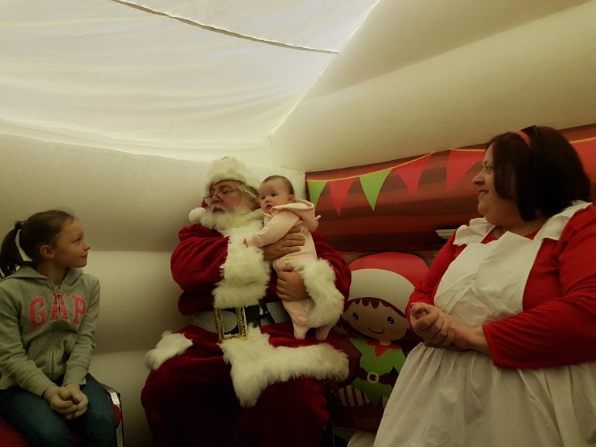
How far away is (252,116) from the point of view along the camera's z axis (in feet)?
6.57

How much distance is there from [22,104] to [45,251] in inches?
22.0

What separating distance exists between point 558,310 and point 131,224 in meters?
1.37

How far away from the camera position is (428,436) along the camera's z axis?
3.04 ft

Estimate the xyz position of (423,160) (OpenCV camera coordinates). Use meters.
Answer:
(0.43, -0.22, 1.56)

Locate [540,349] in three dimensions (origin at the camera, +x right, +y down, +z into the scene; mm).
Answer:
(473, 245, 875)

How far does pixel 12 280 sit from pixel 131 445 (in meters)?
0.73

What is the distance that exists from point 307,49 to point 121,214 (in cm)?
92

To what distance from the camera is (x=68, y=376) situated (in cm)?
122

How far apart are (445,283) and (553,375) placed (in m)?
0.29

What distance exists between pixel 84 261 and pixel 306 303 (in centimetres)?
69

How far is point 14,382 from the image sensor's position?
116 centimetres

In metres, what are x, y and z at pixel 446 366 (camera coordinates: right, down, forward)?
(0.33, 0.32, 1.00)

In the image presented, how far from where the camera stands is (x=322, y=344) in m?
1.40

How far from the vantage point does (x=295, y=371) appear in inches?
50.2

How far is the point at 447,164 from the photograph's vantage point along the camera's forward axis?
148 cm

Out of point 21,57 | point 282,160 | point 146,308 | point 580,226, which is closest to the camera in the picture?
point 580,226

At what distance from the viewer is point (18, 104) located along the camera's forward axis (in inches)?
58.6

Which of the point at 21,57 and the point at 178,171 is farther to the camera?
the point at 178,171

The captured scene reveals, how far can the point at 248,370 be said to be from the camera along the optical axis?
1277 millimetres

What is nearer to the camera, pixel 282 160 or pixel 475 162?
pixel 475 162

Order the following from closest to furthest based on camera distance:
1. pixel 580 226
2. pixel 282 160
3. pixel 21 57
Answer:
pixel 580 226 < pixel 21 57 < pixel 282 160

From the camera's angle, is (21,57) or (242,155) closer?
(21,57)
